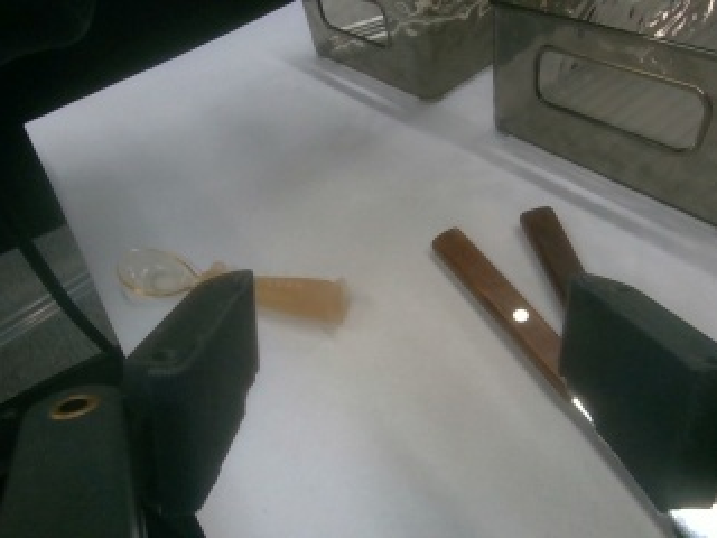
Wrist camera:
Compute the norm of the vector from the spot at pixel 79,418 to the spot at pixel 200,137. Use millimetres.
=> 333
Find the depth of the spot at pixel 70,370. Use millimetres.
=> 409
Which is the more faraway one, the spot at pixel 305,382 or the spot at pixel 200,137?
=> spot at pixel 200,137
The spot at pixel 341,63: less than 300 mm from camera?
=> no
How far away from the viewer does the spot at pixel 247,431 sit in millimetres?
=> 198
